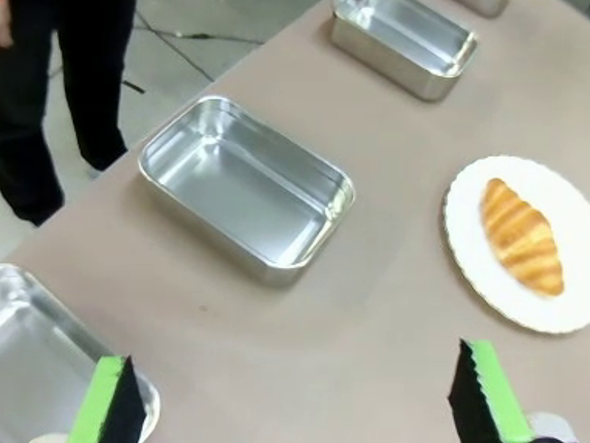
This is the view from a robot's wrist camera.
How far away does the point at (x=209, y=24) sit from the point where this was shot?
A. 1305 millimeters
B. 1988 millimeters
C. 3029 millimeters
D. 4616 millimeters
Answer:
B
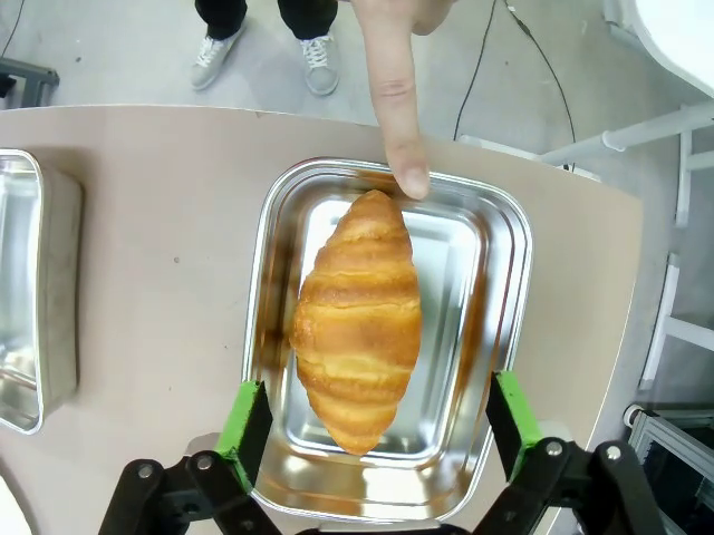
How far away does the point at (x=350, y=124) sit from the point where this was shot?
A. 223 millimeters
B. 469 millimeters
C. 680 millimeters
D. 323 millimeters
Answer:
A
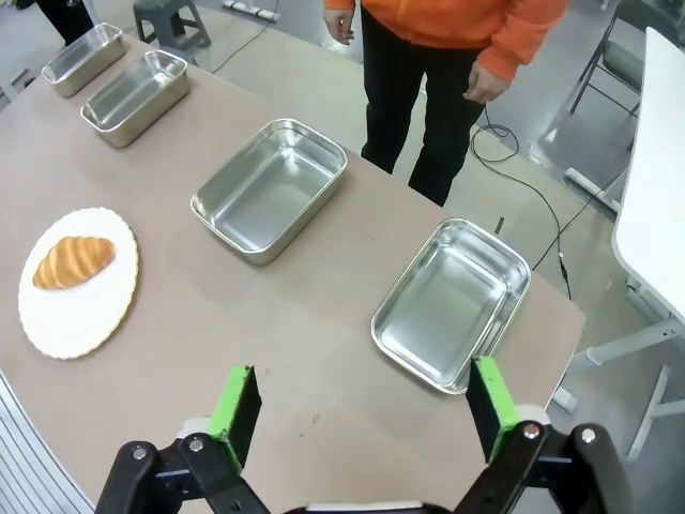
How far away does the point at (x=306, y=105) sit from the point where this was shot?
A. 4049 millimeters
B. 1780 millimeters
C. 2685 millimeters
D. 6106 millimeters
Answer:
B
